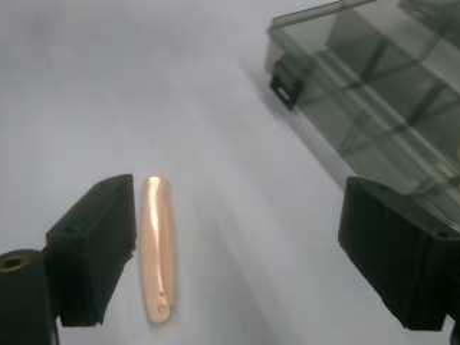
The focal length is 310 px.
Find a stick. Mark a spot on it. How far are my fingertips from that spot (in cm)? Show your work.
Where the fingertips would meet: pixel (234, 190), depth ~ 11.2 cm
Stick: pixel (157, 249), depth ~ 16.8 cm
Forward = object depth - fingertip depth = 16.8 - 11.2 = 5.6 cm
Right of the fingertips ~ -3.7 cm
Down from the fingertips ~ 3.5 cm
Straight-line distance = sqrt(forward**2 + right**2 + down**2) = sqrt(5.6**2 + (-3.7)**2 + 3.5**2) = 7.6 cm
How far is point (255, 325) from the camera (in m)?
0.15
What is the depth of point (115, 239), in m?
0.08
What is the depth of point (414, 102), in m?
0.21
